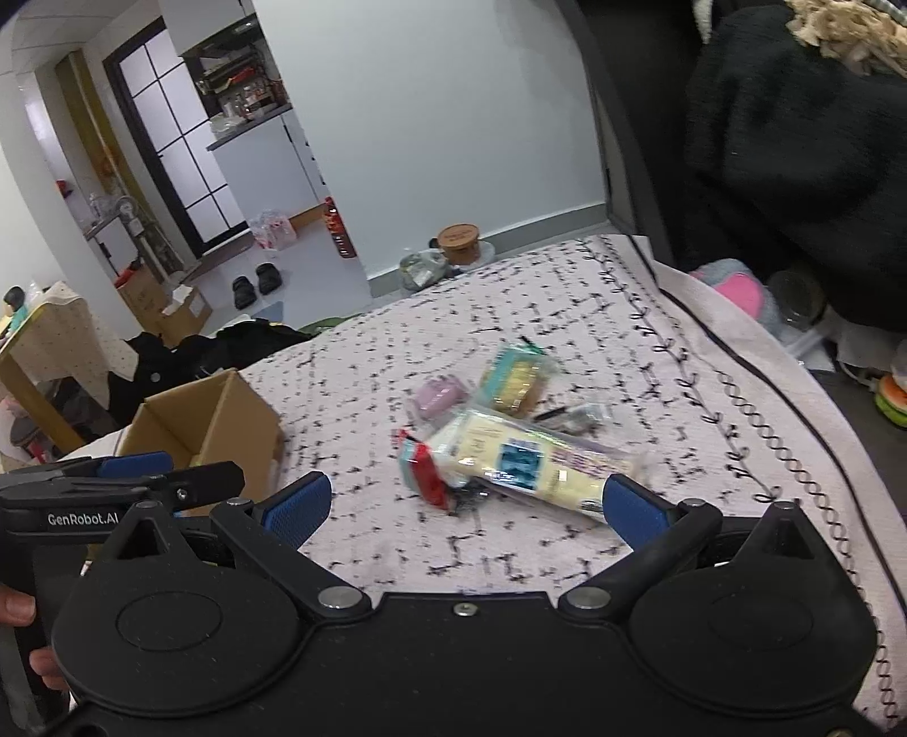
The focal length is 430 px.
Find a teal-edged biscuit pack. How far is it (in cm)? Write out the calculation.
Position in the image: (513, 376)
Edge pixels: (490, 367), (541, 396)
Apparent size = √((541 - 490)² + (396 - 367)²) = 59 px
Real size ≈ 4.8 cm
Depth = focal length · real size / apparent size = 430 · 4.8 / 59 = 35.0 cm
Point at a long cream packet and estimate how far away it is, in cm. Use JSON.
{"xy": [526, 460], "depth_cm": 26.2}
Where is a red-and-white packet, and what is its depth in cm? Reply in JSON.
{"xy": [422, 473], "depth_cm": 27.6}
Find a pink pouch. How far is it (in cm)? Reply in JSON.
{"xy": [439, 393], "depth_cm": 35.3}
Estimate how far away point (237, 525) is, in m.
0.073
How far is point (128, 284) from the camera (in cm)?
148.0
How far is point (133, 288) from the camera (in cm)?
151.0
